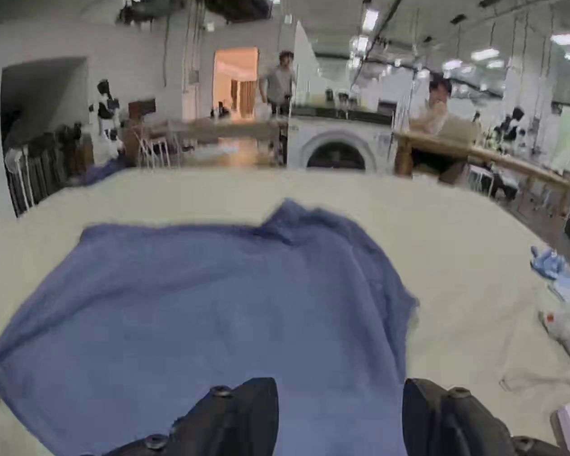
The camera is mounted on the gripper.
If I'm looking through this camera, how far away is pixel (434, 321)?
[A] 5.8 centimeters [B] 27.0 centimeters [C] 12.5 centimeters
[B]
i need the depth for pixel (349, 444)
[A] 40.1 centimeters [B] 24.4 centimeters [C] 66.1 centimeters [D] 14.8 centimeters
[D]
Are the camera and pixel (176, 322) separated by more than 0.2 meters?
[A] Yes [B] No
[A]
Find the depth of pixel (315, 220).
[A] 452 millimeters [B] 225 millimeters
[A]
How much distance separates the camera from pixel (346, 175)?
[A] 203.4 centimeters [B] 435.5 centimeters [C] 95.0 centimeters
[C]
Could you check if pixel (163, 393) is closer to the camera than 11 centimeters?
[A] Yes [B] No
[B]
